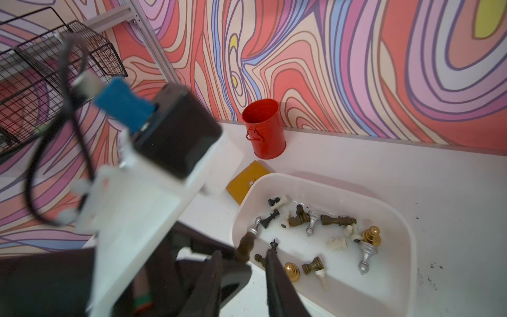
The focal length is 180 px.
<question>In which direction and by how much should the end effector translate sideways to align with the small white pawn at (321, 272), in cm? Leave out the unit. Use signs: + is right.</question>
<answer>12.1</answer>
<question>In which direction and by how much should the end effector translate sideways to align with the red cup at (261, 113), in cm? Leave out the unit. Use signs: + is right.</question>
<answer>4.3</answer>
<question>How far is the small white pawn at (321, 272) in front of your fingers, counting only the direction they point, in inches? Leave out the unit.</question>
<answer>4.5</answer>
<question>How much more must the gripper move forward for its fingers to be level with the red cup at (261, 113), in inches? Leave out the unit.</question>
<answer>16.9</answer>
